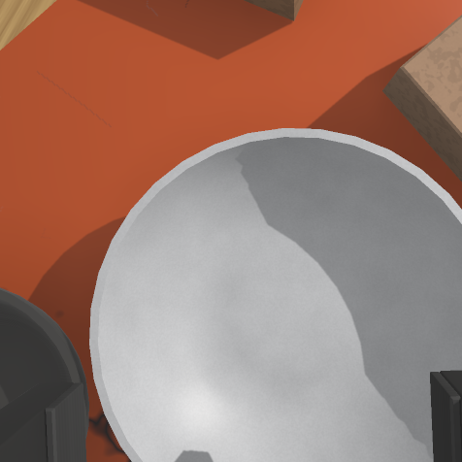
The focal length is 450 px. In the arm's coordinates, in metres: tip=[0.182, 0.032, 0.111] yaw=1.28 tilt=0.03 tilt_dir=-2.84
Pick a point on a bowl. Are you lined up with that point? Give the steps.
Bowl: pixel (290, 306)
Going straight down, the gripper lands at: (272, 334)
Gap right in the image ≈ 0.008 m
Gap up in the image ≈ 0.011 m
Image right, in the arm's axes = (cos(yaw), sin(yaw)) = (cos(1.28), sin(1.28)) = (0.287, 0.958)
Image up, in the arm's axes = (-sin(yaw), cos(yaw)) = (-0.958, 0.287)
Move = gap right × image right + gap up × image up = 0.008 × (0.287, 0.958) + 0.011 × (-0.958, 0.287) = (-0.008, 0.011) m
Goal = tip + move = (0.182, 0.032) + (-0.008, 0.011) = (0.174, 0.043) m
Length of the move = √((-0.008)² + 0.011²) = 0.014 m
Lined up (within 0.02 m)? 0.014 < 0.02, so yes
